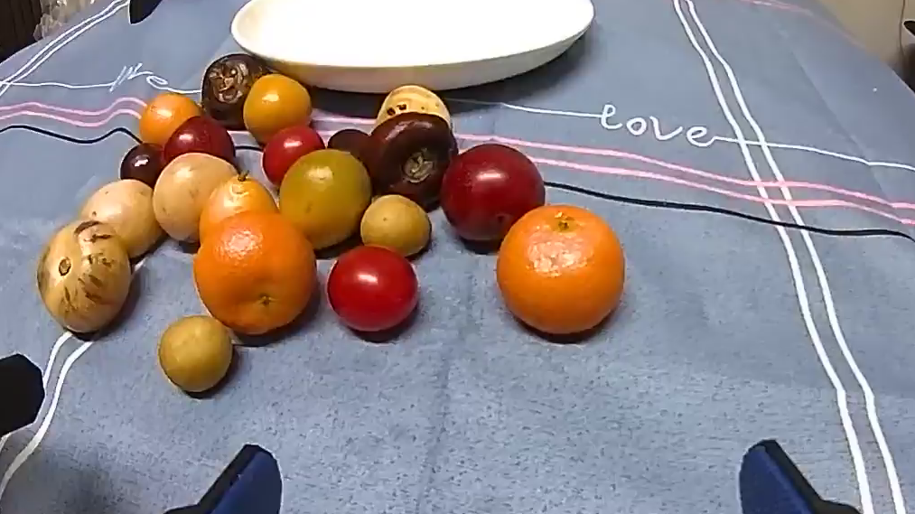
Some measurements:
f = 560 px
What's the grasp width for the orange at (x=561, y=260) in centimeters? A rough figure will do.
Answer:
4
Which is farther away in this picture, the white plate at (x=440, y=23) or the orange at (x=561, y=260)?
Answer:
white plate
